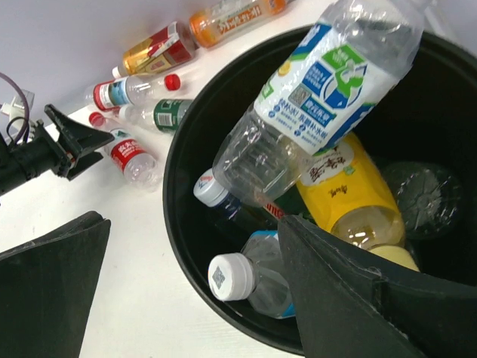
(1) If the photo were mistakenly rotated 180 degrees and then flipped left-to-right, which side of centre would the yellow bottle at (x=343, y=189) be on, right or left?
Solution: Right.
(2) Would a small leftward step of the gripper, as seen by the wrist camera, shrink its side-to-side gap to the yellow bottle at (x=343, y=189)?
Solution: No.
